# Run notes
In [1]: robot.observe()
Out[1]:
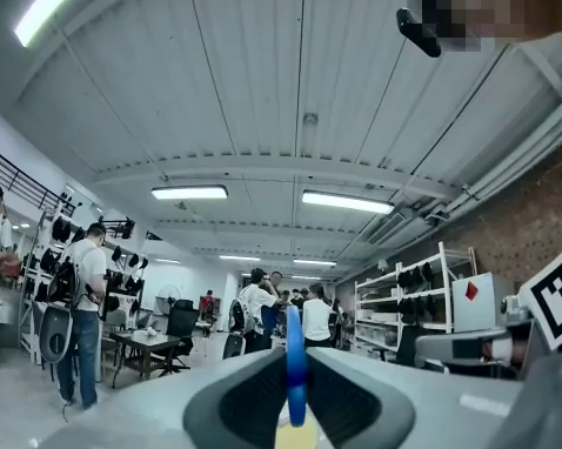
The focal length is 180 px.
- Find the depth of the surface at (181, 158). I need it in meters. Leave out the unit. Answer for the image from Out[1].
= 2.15
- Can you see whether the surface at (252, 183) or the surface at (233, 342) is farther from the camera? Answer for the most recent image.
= surface at (252, 183)
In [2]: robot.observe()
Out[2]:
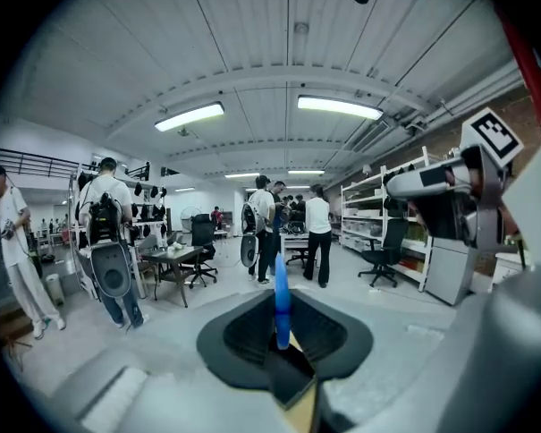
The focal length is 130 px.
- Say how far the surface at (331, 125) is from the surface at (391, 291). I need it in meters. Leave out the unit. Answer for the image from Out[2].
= 2.97
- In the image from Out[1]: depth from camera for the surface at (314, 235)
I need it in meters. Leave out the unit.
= 3.58
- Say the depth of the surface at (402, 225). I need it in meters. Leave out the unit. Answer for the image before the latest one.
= 2.60
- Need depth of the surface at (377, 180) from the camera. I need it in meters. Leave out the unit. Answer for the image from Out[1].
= 1.91
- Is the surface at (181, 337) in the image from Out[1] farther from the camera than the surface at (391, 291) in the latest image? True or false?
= true
